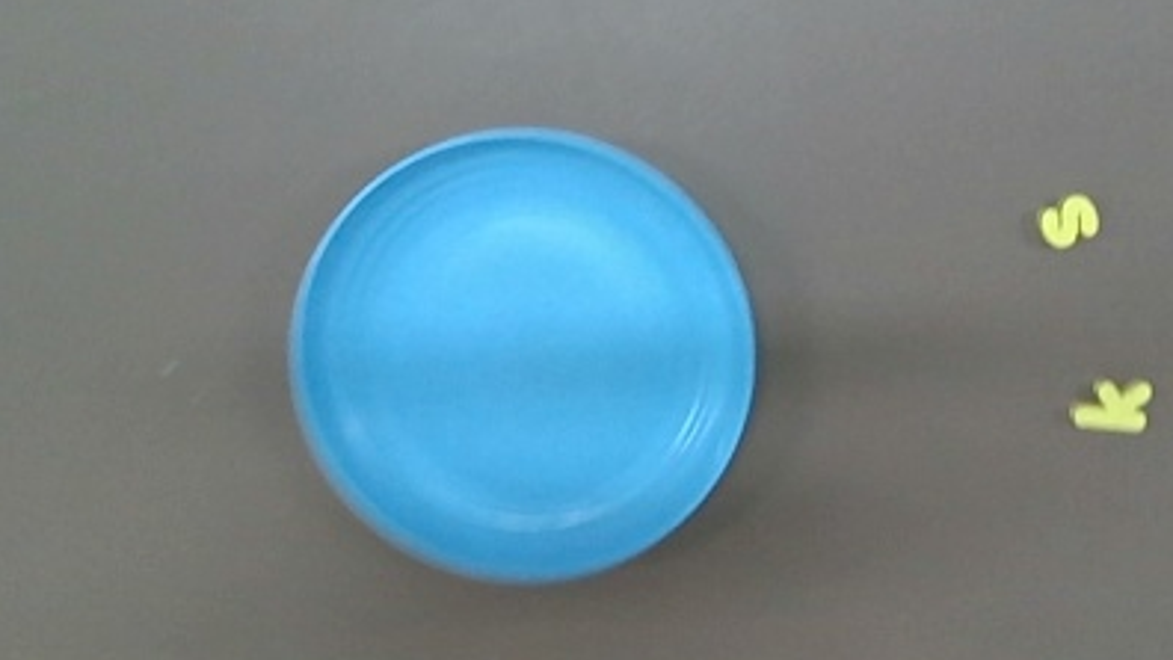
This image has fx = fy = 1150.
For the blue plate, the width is twenty centimetres.
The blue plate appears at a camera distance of fifty centimetres.
